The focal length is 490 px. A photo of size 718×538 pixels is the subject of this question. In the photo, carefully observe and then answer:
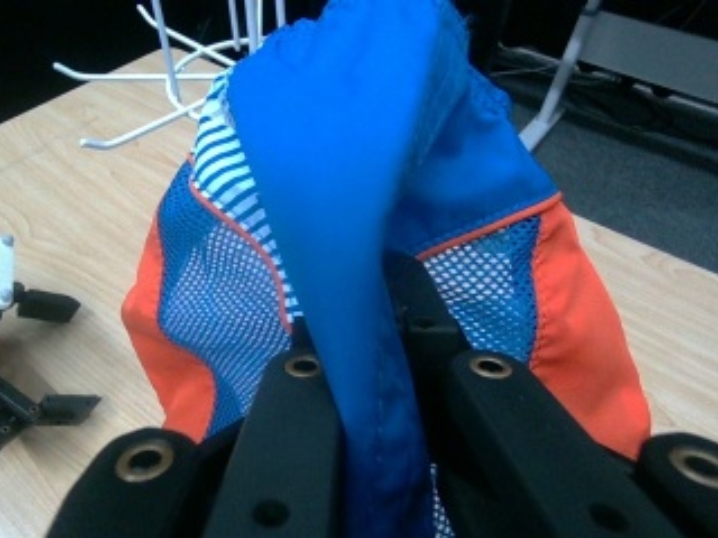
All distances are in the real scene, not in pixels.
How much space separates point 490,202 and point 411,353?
5.5 centimetres

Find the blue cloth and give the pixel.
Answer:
[351, 225]

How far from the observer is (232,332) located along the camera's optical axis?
0.12m

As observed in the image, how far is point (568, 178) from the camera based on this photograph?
1.51 metres

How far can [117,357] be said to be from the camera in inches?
14.55

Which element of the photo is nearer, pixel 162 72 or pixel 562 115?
pixel 162 72

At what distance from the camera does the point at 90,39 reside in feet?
4.35

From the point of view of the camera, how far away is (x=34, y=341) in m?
0.37

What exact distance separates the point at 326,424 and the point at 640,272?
49.4cm

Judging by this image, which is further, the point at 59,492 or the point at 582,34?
the point at 582,34

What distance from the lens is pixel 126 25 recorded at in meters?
1.40

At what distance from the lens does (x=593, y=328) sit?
0.400 ft

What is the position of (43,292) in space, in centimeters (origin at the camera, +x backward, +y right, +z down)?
(-36.0, -24.6, 1.8)

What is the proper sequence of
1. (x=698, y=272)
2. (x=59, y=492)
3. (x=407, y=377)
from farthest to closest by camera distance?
1. (x=698, y=272)
2. (x=59, y=492)
3. (x=407, y=377)

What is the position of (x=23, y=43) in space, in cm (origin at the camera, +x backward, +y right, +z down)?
(-119.0, -87.0, -58.6)

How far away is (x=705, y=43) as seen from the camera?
131.9 centimetres

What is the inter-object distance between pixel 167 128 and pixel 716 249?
140.6 cm

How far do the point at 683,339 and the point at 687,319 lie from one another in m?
0.03
